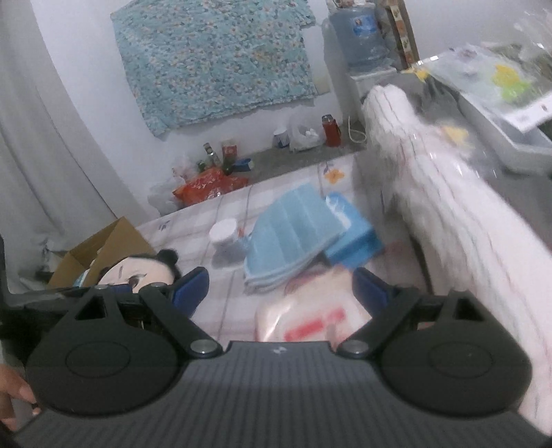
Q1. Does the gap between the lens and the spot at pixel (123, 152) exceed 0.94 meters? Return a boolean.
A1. True

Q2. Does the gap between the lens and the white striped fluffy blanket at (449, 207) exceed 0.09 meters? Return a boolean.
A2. True

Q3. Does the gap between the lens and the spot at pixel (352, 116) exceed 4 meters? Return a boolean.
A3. False

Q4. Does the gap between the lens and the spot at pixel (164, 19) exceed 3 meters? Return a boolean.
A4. False

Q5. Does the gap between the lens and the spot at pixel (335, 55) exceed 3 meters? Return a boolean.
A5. False

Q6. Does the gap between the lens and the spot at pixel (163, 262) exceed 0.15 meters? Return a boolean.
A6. True

